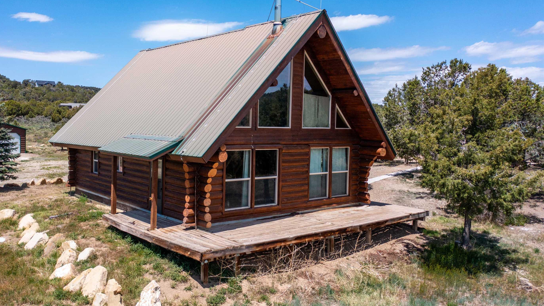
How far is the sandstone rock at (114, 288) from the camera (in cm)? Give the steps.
Edges: (113, 278), (113, 294)
Real size: about 32.3 cm
Apparent size = 294 - 278 = 16 px
Focal length: about 400 px
Distance = focal length * real size / apparent size = 400 * 32.3 / 16 = 807.5 cm
